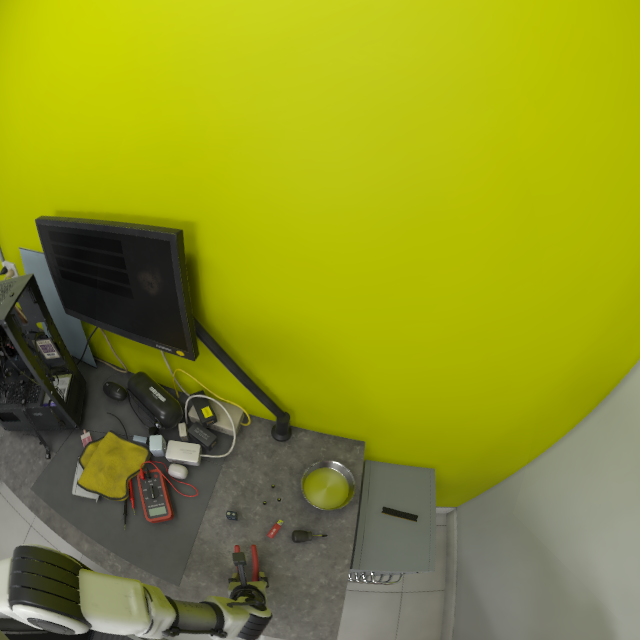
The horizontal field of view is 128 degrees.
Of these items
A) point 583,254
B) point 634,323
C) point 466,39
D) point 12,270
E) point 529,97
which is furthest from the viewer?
point 12,270

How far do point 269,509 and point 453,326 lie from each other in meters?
0.644

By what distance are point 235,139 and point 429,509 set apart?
1.153 metres

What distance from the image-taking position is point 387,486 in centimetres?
85.1

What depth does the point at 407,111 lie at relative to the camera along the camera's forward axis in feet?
1.044

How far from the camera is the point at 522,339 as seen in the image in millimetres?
516

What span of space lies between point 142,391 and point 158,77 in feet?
2.645

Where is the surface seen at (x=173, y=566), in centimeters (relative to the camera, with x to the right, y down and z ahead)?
(-36.2, 60.9, 45.0)

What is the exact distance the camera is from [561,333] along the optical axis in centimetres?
48.4

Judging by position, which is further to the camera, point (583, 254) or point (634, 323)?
point (634, 323)

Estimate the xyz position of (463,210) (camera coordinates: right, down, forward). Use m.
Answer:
(0.228, -0.174, 0.392)

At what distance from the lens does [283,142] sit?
37.7 centimetres

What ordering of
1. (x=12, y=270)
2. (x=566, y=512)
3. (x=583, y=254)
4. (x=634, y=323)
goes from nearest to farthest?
(x=583, y=254), (x=634, y=323), (x=566, y=512), (x=12, y=270)

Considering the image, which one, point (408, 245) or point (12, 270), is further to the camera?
point (12, 270)

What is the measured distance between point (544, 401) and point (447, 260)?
1.878 feet

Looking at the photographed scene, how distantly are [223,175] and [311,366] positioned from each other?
455mm

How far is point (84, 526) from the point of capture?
0.436 m

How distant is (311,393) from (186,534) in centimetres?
52.0

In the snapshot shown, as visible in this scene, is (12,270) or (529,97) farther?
(12,270)

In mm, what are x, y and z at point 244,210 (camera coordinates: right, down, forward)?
(-131, -190, 458)

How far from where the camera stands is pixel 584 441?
2.002 ft

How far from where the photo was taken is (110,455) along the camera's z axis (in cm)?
60.6

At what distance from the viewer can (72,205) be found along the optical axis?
48.7 centimetres
